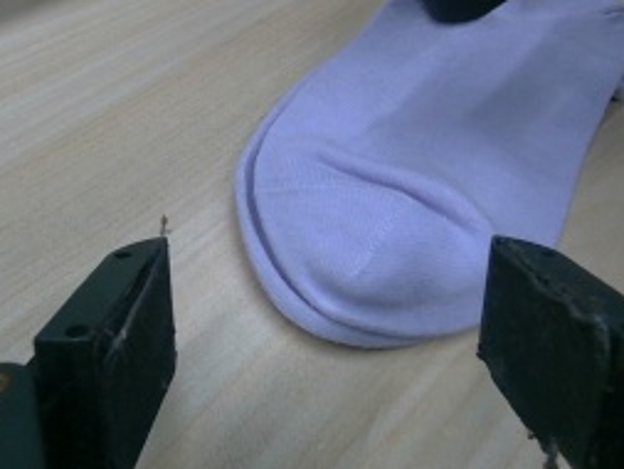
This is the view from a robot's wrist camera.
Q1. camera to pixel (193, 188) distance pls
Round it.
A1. about 14 centimeters

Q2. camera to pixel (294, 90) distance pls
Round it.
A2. about 17 centimeters

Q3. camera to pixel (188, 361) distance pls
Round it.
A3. about 12 centimeters

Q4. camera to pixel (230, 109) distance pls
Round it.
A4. about 16 centimeters

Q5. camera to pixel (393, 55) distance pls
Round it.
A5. about 18 centimeters

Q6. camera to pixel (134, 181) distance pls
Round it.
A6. about 14 centimeters

